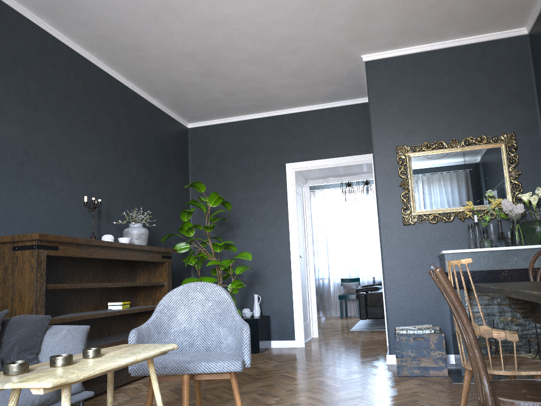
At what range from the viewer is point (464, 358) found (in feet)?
7.03

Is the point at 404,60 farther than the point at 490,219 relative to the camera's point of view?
Yes

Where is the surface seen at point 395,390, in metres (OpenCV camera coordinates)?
(0.87, 1.26, 3.26)

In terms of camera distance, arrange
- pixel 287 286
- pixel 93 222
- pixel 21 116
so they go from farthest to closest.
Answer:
1. pixel 287 286
2. pixel 93 222
3. pixel 21 116

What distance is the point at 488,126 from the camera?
4335 millimetres

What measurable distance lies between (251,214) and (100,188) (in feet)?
6.99

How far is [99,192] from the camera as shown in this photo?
174 inches

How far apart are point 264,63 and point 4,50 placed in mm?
2345

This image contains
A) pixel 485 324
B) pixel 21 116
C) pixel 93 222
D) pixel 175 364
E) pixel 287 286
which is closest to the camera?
pixel 485 324

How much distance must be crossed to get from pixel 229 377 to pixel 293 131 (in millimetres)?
4061

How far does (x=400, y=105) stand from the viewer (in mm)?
4582

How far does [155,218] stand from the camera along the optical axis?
17.7 ft

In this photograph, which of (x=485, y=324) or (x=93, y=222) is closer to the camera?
(x=485, y=324)

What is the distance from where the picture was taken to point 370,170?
21.0 feet

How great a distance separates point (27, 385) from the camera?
130cm

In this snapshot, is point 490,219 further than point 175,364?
Yes

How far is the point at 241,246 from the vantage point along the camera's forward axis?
604 cm

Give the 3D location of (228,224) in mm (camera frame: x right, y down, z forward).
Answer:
(-549, 182, 6129)

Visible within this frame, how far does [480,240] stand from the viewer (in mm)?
4035

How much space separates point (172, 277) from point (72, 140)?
2.18m

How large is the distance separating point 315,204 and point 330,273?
1565 millimetres

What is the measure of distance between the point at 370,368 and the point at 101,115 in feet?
11.3

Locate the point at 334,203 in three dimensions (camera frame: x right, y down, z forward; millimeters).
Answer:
(1406, -148, 10349)
